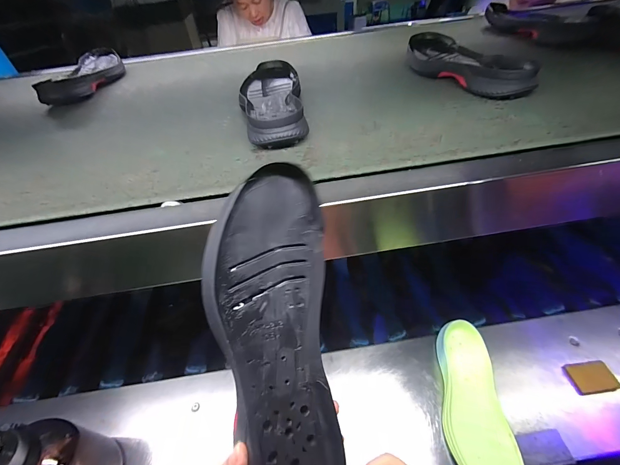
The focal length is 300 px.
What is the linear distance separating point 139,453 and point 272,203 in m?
0.56

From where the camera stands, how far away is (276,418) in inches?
9.87

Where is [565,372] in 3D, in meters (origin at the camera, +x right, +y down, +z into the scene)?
(0.494, 0.272, 0.580)

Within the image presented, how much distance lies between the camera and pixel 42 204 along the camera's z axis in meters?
0.38

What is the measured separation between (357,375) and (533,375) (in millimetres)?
337

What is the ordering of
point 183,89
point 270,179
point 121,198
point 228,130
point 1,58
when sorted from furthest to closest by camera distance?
point 1,58
point 183,89
point 228,130
point 121,198
point 270,179

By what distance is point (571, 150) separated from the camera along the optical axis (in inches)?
14.49

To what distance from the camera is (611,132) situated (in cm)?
39.4

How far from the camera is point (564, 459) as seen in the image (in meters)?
0.48

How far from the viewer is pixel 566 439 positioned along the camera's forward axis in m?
0.51

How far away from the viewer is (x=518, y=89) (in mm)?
474

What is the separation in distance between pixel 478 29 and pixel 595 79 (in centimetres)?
39.3

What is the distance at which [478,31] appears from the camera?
31.80 inches

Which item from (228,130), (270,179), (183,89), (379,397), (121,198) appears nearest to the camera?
(270,179)

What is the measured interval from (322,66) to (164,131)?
1.252 ft

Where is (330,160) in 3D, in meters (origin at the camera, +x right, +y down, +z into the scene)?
(0.028, -0.097, 0.403)

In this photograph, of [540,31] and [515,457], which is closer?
[515,457]

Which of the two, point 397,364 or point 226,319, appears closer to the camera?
point 226,319

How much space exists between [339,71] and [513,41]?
1.475ft

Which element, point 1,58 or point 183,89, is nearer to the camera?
point 183,89

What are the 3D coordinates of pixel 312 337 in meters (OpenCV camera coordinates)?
(0.002, 0.098, 0.276)

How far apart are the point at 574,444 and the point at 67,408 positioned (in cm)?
92.6

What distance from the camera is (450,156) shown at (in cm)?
38.8
